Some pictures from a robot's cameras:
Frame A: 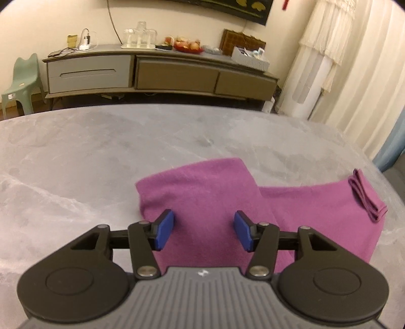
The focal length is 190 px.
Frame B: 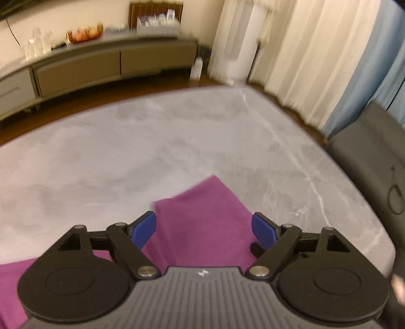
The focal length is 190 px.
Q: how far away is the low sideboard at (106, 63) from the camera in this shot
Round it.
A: Maybe 36 inches.
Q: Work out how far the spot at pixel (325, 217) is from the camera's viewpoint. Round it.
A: Maybe 12 inches.
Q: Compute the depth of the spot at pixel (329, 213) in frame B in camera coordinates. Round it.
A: Estimated at 12 inches.
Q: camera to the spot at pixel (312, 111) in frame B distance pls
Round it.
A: About 53 inches.
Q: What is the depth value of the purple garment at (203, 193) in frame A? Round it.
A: Depth: 6 inches.
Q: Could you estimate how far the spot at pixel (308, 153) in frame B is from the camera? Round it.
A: Looks like 16 inches.
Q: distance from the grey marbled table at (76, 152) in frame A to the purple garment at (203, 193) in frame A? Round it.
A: Close to 8 inches.
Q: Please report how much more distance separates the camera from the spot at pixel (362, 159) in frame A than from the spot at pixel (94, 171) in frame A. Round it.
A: The spot at pixel (362, 159) in frame A is 12 inches farther back.
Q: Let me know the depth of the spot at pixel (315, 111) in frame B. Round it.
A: Approximately 52 inches.
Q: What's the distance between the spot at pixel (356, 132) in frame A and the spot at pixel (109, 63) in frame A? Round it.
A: Close to 84 inches.
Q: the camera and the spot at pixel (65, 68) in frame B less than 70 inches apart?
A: Yes.
